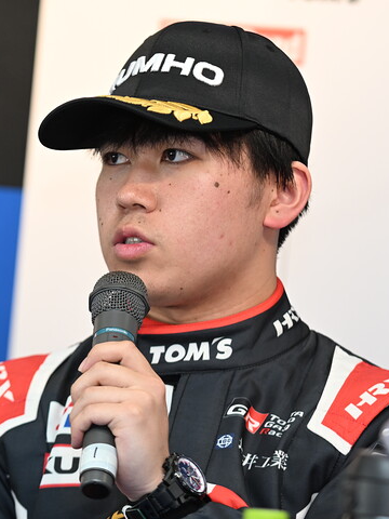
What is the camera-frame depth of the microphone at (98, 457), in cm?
304.0
